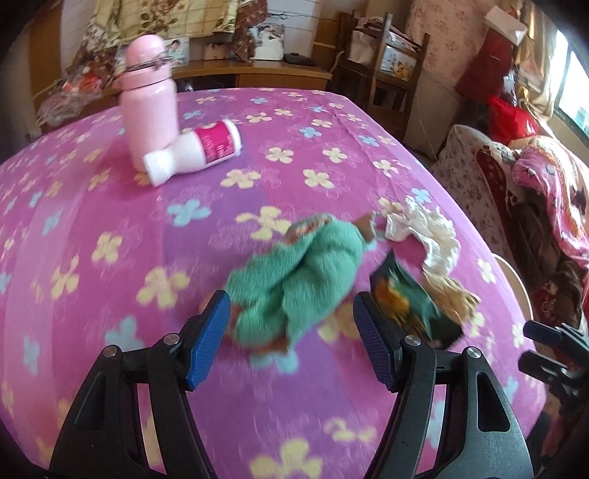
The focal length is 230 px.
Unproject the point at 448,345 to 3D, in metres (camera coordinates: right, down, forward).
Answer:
(0.110, 0.073, 0.118)

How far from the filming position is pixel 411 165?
0.350m

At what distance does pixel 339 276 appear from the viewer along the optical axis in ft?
0.463

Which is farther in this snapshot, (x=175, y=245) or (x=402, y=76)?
(x=402, y=76)

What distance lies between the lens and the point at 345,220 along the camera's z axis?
0.752 feet

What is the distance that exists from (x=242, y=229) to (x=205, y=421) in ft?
0.525

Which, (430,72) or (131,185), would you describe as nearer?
(131,185)

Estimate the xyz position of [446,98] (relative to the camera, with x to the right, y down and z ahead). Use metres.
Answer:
(1.078, -0.989, 1.068)

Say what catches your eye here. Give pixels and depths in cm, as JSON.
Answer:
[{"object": "crumpled green cloth", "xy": [295, 273], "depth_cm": 14.4}, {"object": "pink flowered bedspread", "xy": [110, 206], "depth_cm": 19.3}, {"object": "dark green snack wrapper", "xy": [401, 299], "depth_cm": 14.3}, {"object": "crumpled white tissue", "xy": [427, 228], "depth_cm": 21.5}, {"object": "beige paper wad", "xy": [455, 299], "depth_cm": 13.8}]

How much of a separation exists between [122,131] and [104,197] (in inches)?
8.18

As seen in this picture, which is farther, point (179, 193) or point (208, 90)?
point (208, 90)

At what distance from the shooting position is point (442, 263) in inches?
7.49

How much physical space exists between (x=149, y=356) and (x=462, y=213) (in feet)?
1.345

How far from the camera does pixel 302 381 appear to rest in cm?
13.0

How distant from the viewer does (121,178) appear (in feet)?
0.730

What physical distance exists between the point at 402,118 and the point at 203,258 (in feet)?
4.979

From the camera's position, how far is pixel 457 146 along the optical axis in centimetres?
68.6

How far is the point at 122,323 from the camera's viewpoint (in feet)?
0.420
